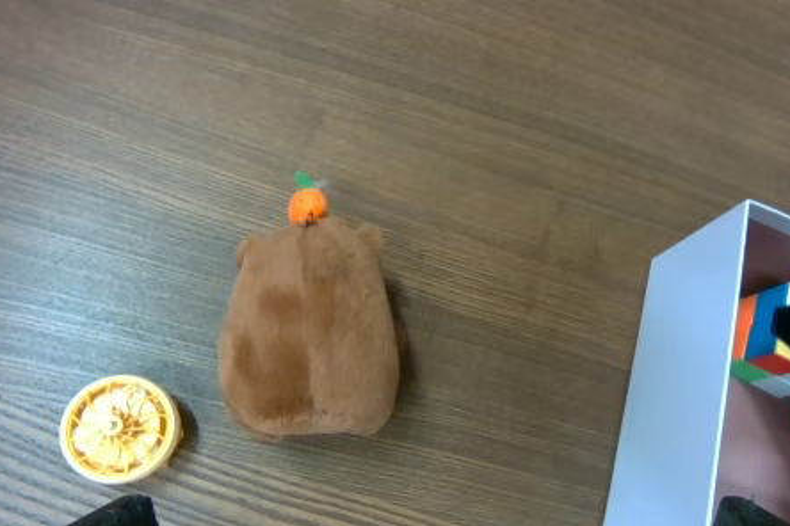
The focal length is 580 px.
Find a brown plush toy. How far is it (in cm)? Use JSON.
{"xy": [308, 329], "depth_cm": 24.9}
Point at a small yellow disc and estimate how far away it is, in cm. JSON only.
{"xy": [121, 429], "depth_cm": 27.1}
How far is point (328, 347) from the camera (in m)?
0.250
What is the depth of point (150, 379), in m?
0.301
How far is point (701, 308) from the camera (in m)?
0.310
